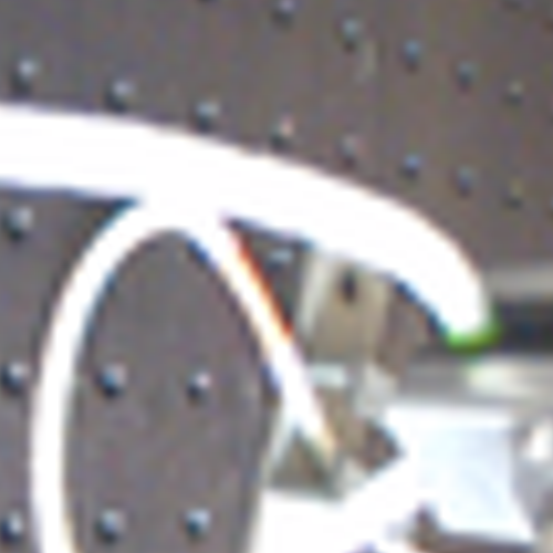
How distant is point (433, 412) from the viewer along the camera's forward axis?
0.14 metres

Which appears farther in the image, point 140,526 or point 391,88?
point 391,88

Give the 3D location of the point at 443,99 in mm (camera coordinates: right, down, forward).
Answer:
(51, -41, 335)

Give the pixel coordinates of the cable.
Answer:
(78,151)

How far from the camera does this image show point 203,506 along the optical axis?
0.27m

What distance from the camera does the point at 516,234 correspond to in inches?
14.13

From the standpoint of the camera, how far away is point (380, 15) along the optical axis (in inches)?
12.51

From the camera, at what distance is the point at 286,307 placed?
11.29 inches

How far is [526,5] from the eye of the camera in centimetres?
36.7

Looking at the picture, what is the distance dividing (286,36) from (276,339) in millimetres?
62

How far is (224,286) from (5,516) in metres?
0.07

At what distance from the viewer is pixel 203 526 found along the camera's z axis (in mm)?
271

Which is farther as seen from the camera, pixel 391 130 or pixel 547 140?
pixel 547 140

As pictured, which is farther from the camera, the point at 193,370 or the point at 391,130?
the point at 391,130

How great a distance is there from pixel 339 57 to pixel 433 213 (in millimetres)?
50

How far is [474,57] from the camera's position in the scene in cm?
34.6

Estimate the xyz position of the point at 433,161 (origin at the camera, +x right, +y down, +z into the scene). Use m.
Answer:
(0.047, -0.026, 0.331)

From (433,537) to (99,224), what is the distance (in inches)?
5.27
